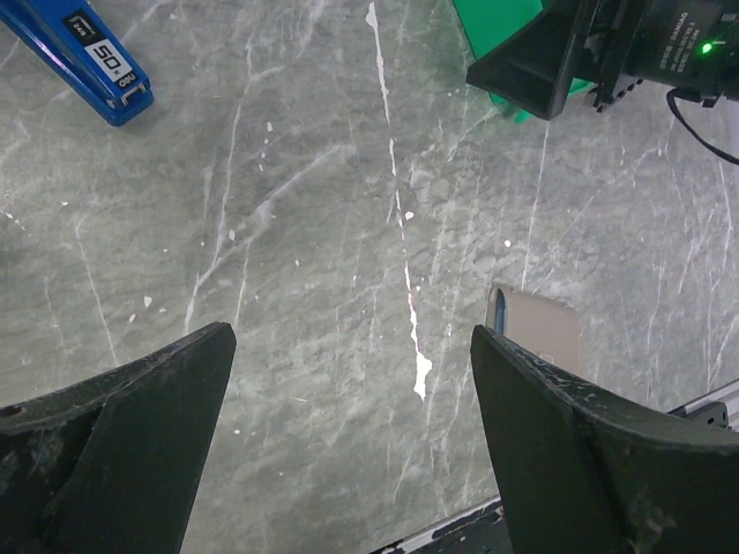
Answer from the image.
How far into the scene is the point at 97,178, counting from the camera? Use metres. 0.267 metres
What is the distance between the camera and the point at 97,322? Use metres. 0.264 metres
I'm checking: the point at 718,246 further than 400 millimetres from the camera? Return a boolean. true
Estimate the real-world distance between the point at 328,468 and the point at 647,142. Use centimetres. 53.1 centimetres
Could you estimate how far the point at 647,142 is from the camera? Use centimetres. 55.1 centimetres
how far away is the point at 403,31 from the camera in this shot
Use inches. 15.0 inches
